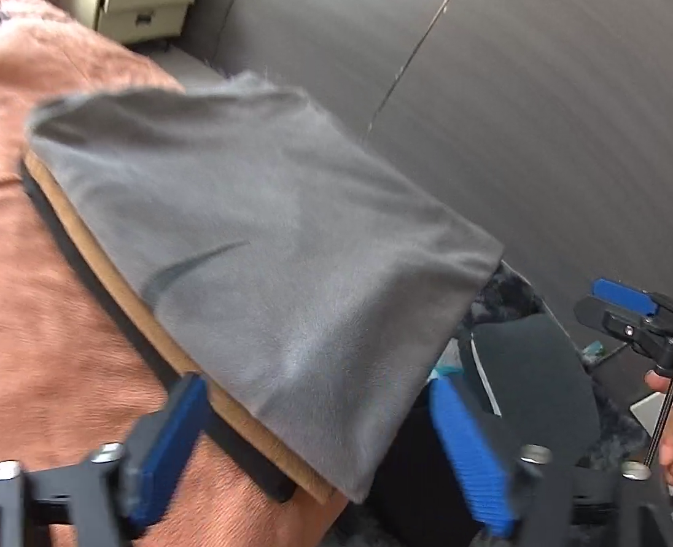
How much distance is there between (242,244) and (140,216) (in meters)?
0.066

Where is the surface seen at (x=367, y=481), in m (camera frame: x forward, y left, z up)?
(0.166, -0.016, -0.103)

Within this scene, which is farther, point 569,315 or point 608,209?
point 569,315

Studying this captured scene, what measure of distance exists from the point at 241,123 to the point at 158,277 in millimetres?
168

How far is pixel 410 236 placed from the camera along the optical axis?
274mm

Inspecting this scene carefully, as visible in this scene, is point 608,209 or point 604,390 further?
point 604,390

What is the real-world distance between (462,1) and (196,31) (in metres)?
1.094

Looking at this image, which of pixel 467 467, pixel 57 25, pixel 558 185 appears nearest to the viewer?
pixel 467 467

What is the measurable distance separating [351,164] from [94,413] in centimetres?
27.2

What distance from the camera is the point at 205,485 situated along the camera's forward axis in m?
0.188

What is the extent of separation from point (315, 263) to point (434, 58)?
1032mm

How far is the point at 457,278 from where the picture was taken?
273 mm

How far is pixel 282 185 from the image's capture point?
0.859 feet

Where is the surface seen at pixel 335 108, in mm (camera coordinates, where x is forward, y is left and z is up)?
(1227, -2, 573)

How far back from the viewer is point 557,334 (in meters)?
1.039

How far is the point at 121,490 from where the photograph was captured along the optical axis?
0.201 ft

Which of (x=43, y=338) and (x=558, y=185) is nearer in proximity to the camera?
(x=43, y=338)

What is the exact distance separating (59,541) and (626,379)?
1654mm

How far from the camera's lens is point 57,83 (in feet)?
1.099

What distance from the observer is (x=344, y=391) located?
0.183 m

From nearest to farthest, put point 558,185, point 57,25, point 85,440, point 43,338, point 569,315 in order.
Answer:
point 85,440 → point 43,338 → point 57,25 → point 558,185 → point 569,315

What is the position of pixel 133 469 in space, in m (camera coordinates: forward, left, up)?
(0.065, 0.043, -0.043)

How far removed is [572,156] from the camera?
0.910 metres
